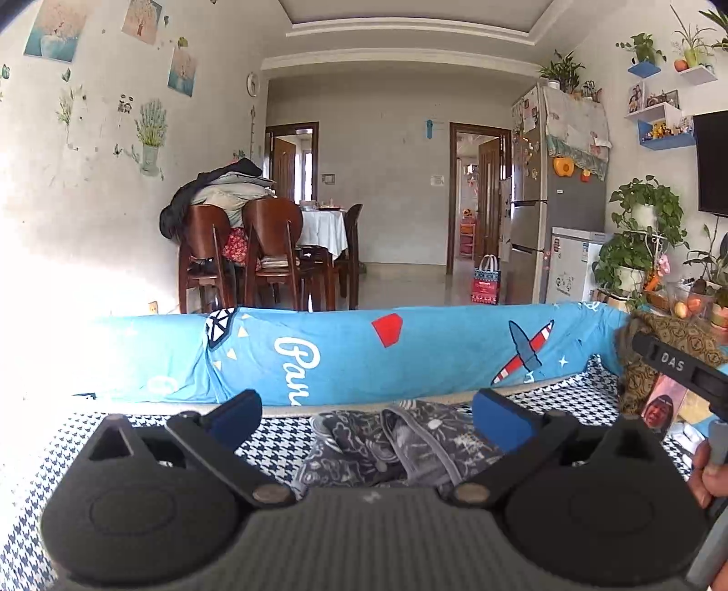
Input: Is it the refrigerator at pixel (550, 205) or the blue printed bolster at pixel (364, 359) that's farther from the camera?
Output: The refrigerator.
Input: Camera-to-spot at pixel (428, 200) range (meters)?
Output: Looks like 4.18m.
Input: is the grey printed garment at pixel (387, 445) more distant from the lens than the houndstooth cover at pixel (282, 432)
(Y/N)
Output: N
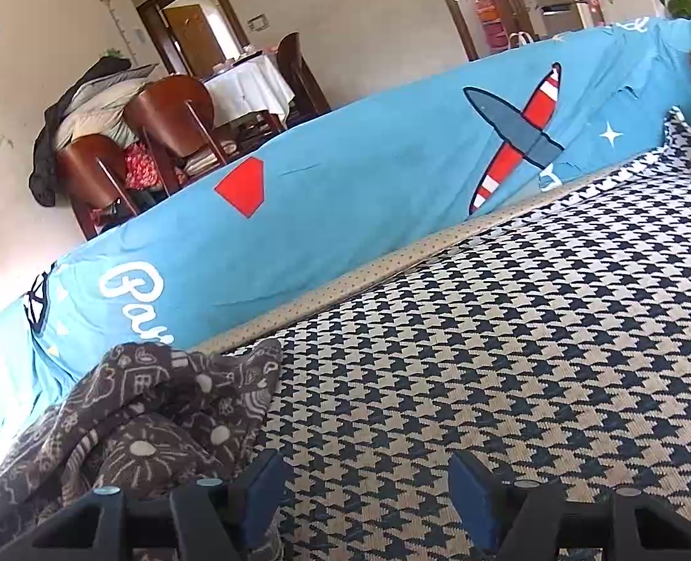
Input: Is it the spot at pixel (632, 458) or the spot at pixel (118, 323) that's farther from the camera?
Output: The spot at pixel (118, 323).
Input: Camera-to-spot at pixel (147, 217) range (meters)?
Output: Looks like 0.53m.
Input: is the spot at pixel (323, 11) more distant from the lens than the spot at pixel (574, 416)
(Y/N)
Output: Y
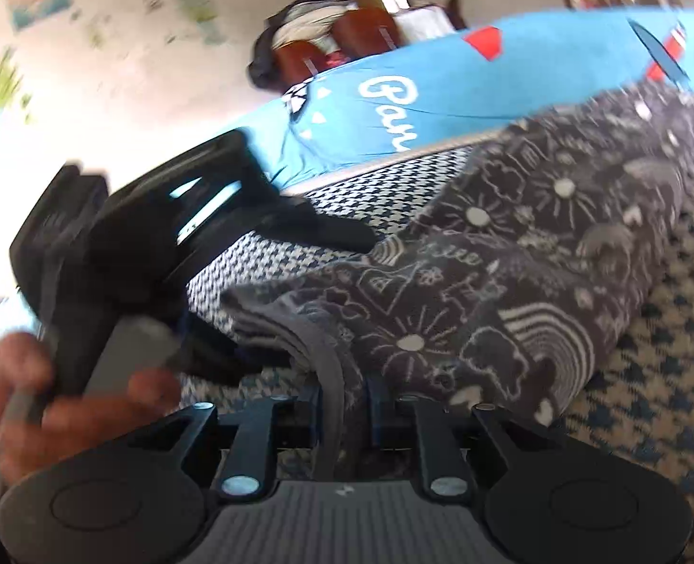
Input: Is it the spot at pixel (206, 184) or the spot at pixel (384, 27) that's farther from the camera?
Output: The spot at pixel (384, 27).
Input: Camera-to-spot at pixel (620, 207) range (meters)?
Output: Looks like 0.18m.
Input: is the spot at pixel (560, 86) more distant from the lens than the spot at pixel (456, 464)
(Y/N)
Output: Y
